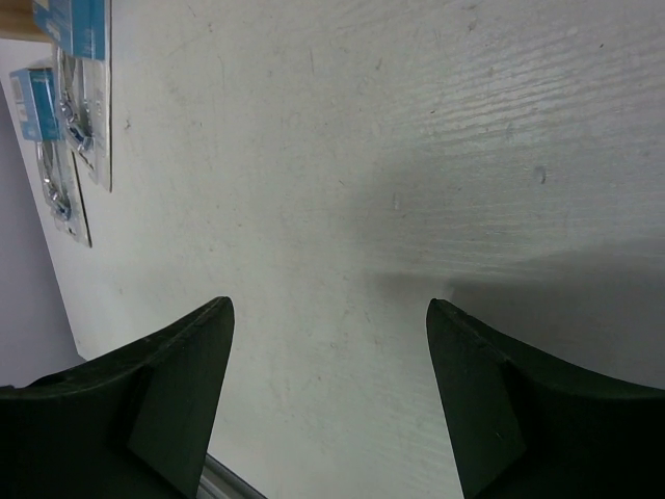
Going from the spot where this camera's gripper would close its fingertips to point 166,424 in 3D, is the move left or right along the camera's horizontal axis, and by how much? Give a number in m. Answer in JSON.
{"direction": "left", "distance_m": 0.034}

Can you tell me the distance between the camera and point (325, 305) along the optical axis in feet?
0.677

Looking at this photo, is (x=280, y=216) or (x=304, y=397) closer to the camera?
(x=280, y=216)

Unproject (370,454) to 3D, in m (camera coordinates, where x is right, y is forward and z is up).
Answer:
(0.021, 0.210, -0.107)

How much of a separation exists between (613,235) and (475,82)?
62 mm

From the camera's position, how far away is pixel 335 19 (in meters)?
0.162

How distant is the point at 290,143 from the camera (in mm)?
197

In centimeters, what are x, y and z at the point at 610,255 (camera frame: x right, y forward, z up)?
(8.1, 11.6, -0.2)

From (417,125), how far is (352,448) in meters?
0.169

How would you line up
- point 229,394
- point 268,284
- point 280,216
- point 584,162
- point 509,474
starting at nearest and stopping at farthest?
point 509,474, point 584,162, point 280,216, point 268,284, point 229,394

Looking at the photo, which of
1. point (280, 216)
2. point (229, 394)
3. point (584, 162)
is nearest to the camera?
point (584, 162)

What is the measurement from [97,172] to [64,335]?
41.8 cm

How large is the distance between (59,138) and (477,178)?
44.3cm

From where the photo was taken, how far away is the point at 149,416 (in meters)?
0.082

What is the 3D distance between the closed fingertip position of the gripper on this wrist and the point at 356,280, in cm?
4.2

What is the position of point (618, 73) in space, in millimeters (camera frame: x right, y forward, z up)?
(75, 106, 46)

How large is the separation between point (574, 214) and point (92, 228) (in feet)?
1.513

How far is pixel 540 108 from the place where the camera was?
120mm

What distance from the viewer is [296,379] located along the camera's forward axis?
9.44 inches

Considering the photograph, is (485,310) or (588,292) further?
(485,310)

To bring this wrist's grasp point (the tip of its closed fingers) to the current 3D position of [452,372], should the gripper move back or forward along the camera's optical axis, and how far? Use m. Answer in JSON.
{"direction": "back", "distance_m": 0.035}

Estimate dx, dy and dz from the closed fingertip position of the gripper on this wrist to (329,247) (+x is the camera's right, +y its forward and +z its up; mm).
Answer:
(3, 46, 19)

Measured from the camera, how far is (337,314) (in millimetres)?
202

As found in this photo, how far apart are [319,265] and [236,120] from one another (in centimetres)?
9.2

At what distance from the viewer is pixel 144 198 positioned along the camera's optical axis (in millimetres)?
328

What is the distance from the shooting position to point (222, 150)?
0.237m

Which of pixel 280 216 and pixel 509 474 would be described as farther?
pixel 280 216
